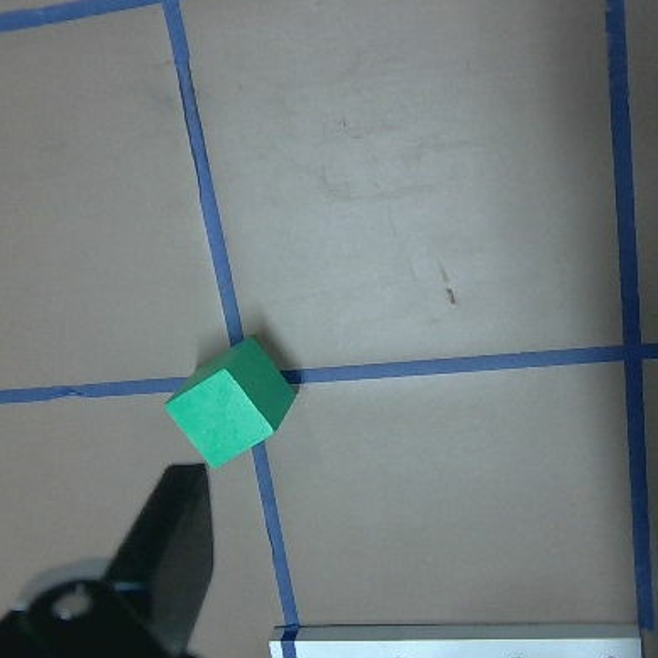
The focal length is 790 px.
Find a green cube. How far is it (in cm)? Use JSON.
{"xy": [235, 398], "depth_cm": 45.0}
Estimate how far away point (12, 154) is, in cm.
48.2
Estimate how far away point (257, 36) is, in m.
0.439
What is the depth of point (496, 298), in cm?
46.5
